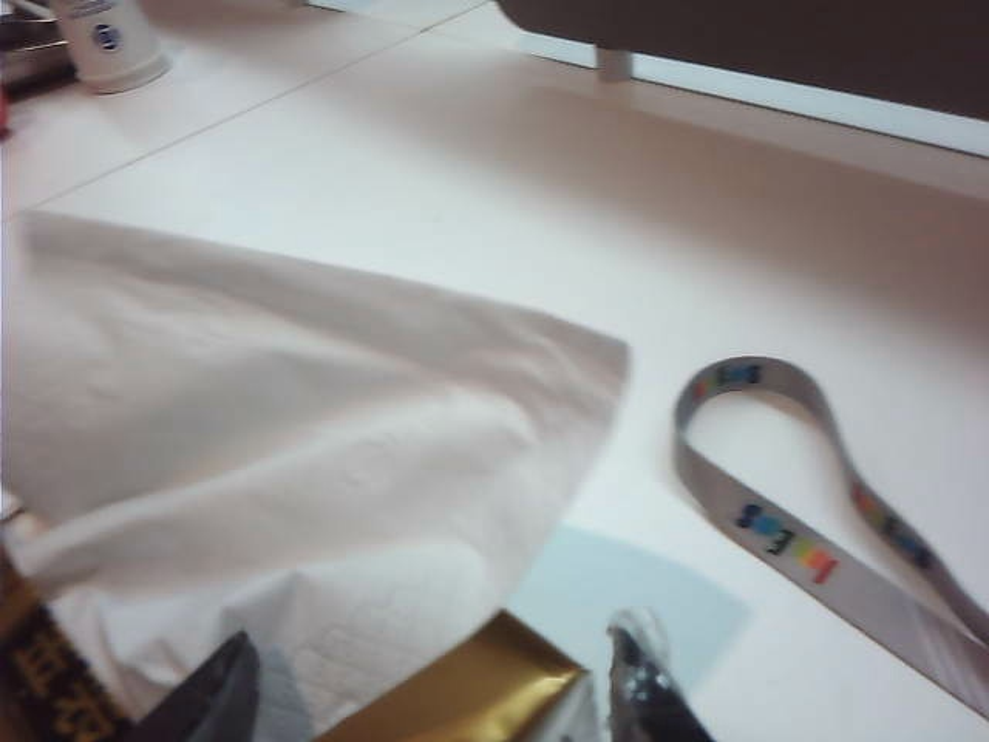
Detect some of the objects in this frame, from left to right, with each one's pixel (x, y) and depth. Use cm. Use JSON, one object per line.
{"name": "white cup", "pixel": [113, 47], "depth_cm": 56.0}
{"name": "gray lanyard", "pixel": [958, 663], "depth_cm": 16.6}

